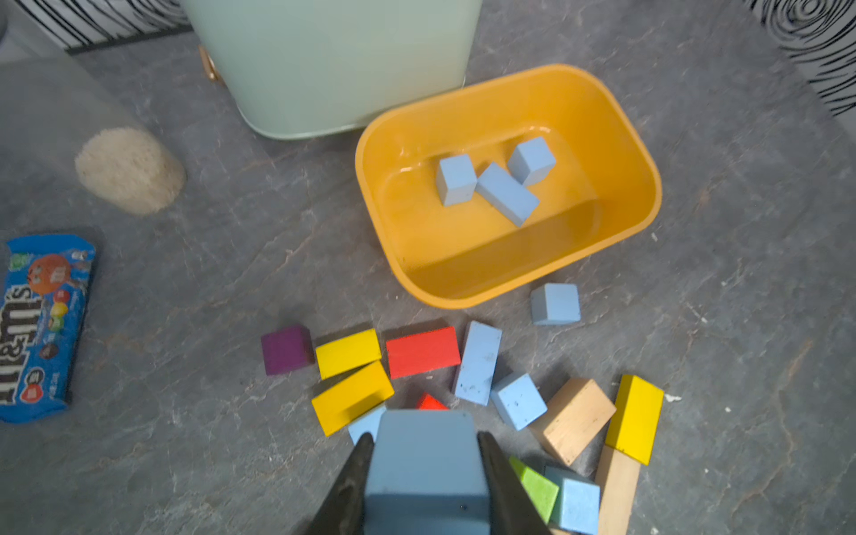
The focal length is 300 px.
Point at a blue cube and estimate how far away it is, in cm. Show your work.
Pixel: (533, 160)
Endpoints: (520, 143), (541, 180)
Apparent span = sqrt((541 - 520)**2 + (180 - 143)**2) = 43 px
Real span ~ 4.0 cm
Depth = focal length * real span / apparent span = 300 * 4.0 / 43 = 27.9 cm
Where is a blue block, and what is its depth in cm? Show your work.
Pixel: (474, 377)
Endpoints: (462, 359), (495, 366)
Apparent span = sqrt((495 - 462)**2 + (366 - 359)**2) = 34 px
Real span ~ 2.9 cm
Depth = focal length * real span / apparent span = 300 * 2.9 / 34 = 25.6 cm
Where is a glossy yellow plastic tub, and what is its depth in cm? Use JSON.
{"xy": [459, 253], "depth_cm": 28.8}
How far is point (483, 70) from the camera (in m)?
0.35
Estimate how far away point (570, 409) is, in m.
0.24
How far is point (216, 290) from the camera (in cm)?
26.0
